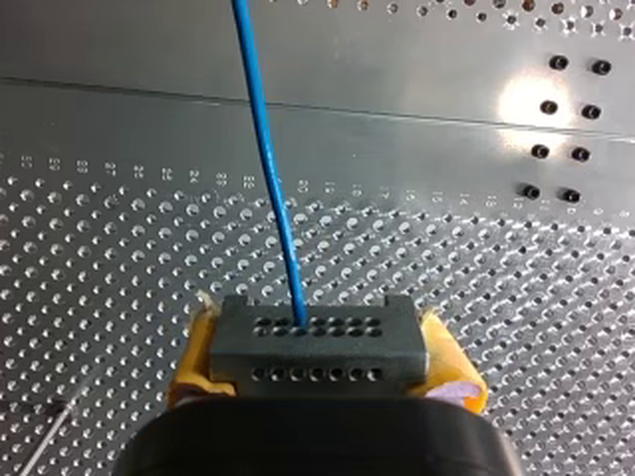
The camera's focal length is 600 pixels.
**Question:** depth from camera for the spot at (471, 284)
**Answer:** 46.5 centimeters

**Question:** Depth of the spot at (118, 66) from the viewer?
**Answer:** 41.2 centimeters

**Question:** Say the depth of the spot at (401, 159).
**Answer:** 43.4 centimeters

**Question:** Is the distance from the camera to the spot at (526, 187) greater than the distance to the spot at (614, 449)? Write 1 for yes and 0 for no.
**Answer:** 0

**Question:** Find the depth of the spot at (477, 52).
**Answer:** 41.4 centimeters

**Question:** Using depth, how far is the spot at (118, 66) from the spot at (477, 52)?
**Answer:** 24.5 centimeters

